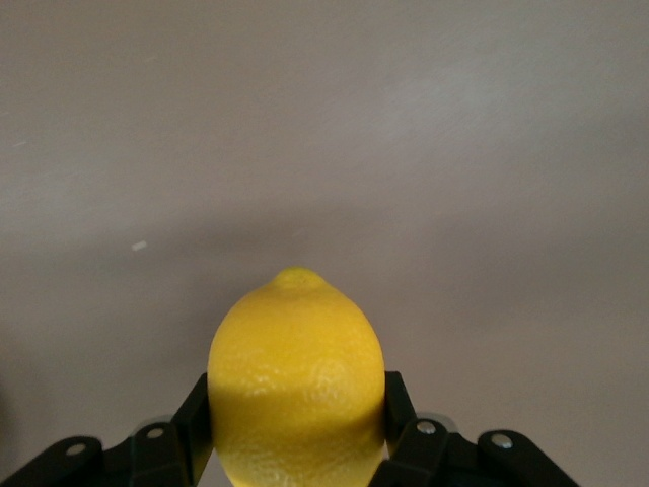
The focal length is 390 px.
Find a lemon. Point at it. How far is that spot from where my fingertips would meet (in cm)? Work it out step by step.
Where the fingertips would meet: at (301, 388), depth ≈ 16.4 cm
Lemon: at (296, 369), depth ≈ 11.8 cm
Ahead = object depth - fingertip depth = 11.8 - 16.4 = -4.6 cm
Right of the fingertips ≈ 0.2 cm
Down from the fingertips ≈ -2.2 cm
Straight-line distance = √(ahead² + right² + down²) = √((-4.6)² + 0.2² + (-2.2)²) = 5.1 cm
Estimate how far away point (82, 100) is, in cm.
26.9
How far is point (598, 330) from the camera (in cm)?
29.8
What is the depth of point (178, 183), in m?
0.279
